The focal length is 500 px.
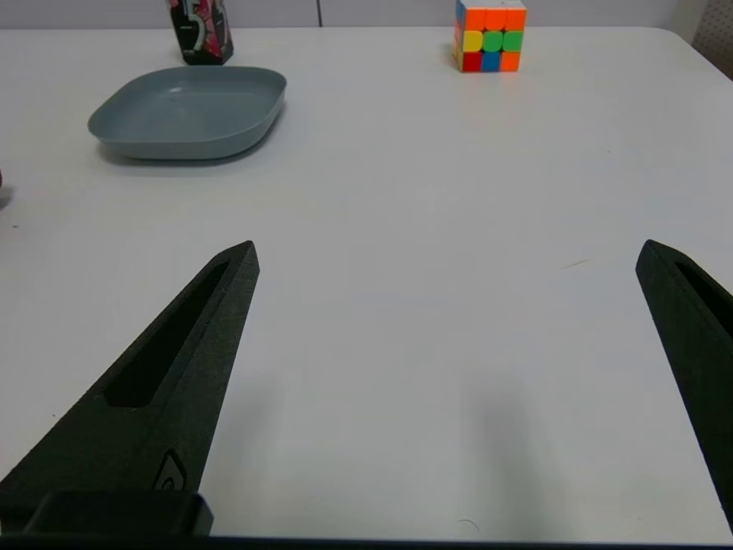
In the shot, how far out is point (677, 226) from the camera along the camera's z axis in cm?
28.7

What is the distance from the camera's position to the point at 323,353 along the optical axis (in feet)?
0.77

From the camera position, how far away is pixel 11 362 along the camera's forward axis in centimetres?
24.2

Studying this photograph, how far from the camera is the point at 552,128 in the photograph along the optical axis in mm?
383

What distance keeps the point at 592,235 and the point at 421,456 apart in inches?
6.85

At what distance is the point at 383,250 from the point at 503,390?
0.11 metres

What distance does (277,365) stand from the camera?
231 millimetres

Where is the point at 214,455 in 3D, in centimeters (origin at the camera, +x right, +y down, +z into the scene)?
(-6.0, 7.2, 20.0)

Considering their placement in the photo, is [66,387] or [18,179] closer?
[66,387]

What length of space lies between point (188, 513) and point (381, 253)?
0.23 meters

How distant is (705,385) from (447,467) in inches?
4.83

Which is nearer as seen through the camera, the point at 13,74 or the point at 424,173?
the point at 424,173

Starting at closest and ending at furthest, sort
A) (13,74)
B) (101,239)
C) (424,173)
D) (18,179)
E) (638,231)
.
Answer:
1. (638,231)
2. (101,239)
3. (424,173)
4. (18,179)
5. (13,74)

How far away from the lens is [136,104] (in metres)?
0.42

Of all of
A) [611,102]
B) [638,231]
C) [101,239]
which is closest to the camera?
[638,231]

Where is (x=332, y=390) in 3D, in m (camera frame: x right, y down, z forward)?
(-0.014, 0.051, 0.219)

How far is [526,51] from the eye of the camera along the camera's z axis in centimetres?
50.6

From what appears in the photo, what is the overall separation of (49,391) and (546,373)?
8.73 inches

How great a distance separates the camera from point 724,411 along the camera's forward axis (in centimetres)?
7.8

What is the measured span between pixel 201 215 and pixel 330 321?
128 mm

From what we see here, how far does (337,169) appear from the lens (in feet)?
1.16

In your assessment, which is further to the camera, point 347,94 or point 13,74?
point 13,74

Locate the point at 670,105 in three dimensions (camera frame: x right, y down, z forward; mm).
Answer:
(260, -146, 404)
